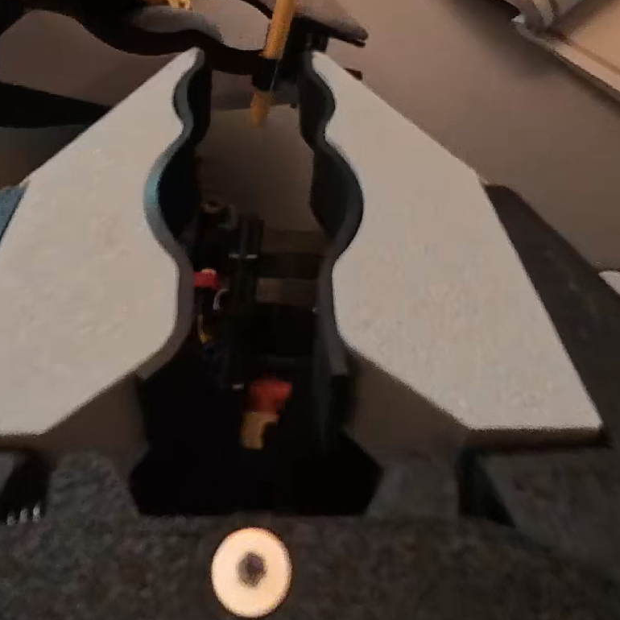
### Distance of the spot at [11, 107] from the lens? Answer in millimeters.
The camera is 172 mm from the spot at [11, 107].

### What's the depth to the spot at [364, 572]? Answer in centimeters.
It's roughly 5.8 cm from the lens.

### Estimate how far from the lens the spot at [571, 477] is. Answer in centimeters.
The camera is 6.8 cm from the spot at [571, 477].

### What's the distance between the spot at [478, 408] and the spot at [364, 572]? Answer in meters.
It comes to 0.022 m.

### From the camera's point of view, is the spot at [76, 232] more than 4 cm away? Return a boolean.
true

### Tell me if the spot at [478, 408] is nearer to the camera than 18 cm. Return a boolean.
true

